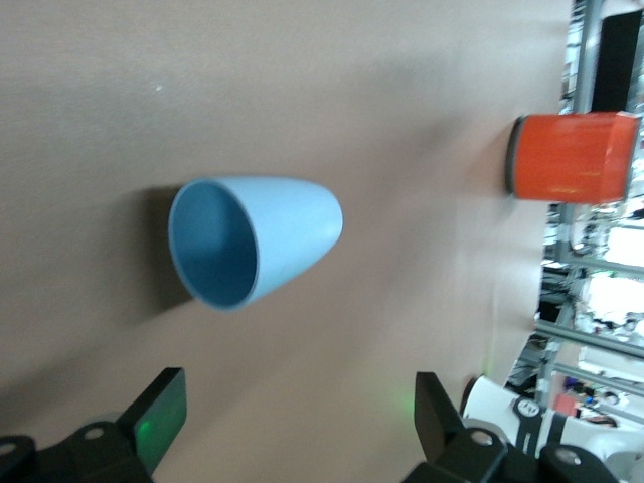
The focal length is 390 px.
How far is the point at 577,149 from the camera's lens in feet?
2.25

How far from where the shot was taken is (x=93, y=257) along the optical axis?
206mm

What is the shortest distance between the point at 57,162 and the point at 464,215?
0.57m

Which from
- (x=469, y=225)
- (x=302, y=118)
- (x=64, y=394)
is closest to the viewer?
(x=64, y=394)

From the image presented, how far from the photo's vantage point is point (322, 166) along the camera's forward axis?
33.9 centimetres

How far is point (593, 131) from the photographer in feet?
2.21

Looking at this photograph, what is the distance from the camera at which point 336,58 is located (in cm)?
33.0

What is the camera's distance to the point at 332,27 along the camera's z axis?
321mm

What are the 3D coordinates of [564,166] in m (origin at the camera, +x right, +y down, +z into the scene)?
(0.435, -0.145, 0.705)

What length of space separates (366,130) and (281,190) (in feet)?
0.59

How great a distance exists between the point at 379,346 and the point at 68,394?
34.0 centimetres

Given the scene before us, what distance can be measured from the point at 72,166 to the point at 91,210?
0.02 metres

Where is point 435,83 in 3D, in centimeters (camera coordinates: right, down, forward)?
(13.6, -20.1, 47.9)

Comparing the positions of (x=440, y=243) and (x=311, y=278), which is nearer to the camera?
(x=311, y=278)

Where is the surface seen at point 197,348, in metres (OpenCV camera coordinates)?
(-0.088, 0.071, 0.268)

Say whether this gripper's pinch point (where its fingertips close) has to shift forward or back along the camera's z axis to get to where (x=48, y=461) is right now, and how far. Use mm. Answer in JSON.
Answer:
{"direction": "back", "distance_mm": 62}

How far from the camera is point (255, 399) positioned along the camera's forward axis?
32.0cm

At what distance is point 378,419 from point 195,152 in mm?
418

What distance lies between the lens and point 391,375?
0.52 m

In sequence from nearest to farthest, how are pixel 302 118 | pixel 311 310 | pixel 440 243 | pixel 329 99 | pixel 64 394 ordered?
1. pixel 64 394
2. pixel 302 118
3. pixel 329 99
4. pixel 311 310
5. pixel 440 243

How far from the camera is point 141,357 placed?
0.776 feet

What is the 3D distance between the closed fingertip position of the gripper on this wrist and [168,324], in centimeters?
12.3

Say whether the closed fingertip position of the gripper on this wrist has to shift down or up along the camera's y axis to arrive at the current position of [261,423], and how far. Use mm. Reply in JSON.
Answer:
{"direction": "down", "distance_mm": 89}

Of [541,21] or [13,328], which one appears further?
[541,21]

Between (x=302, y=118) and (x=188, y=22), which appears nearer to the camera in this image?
(x=188, y=22)

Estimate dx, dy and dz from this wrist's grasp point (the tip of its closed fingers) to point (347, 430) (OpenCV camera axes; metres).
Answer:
(0.036, 0.151, 0.285)

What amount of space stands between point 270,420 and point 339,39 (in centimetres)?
33.3
